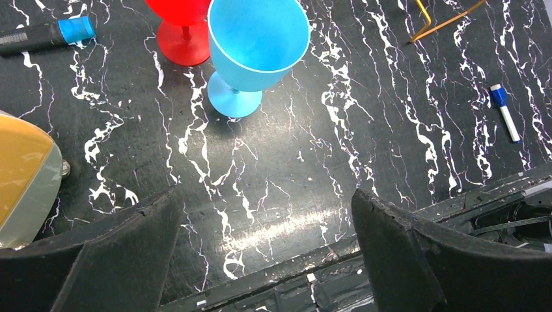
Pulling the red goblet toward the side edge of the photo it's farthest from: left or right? right
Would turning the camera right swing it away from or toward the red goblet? away from
